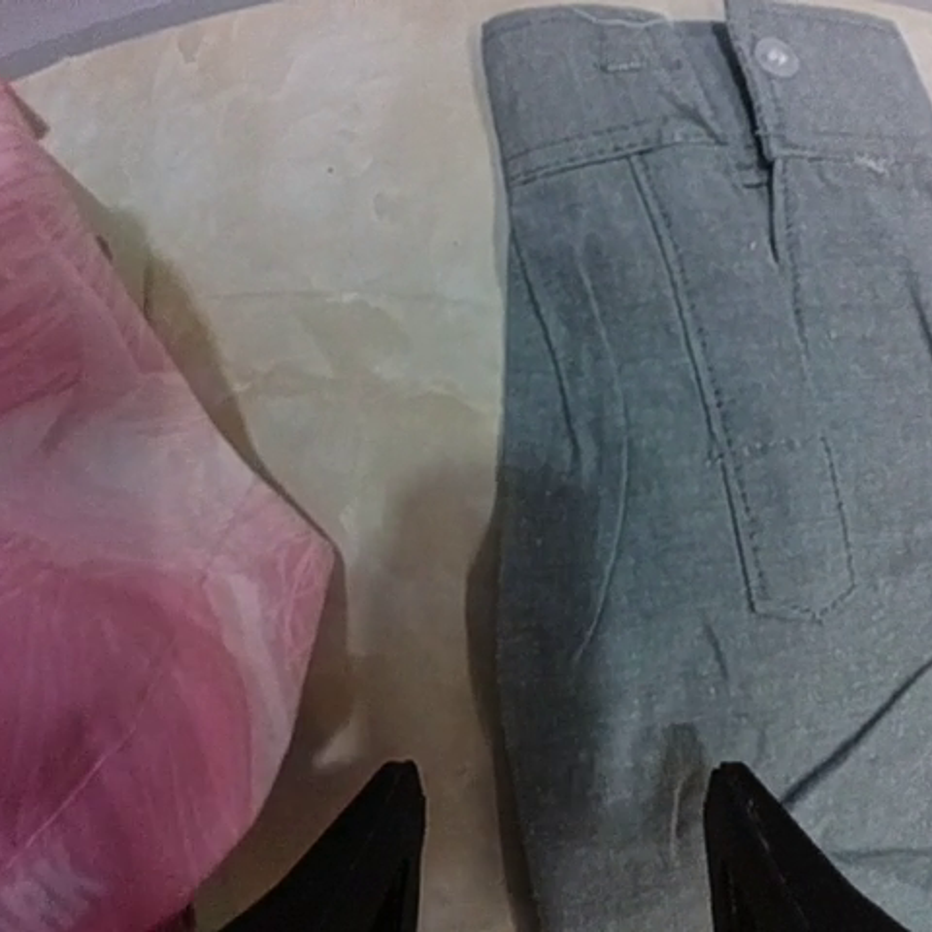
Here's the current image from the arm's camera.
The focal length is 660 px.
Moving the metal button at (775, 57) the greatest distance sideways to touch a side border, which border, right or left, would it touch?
left

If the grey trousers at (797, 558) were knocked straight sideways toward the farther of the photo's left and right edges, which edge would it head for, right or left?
left

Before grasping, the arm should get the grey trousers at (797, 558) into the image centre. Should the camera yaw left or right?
right

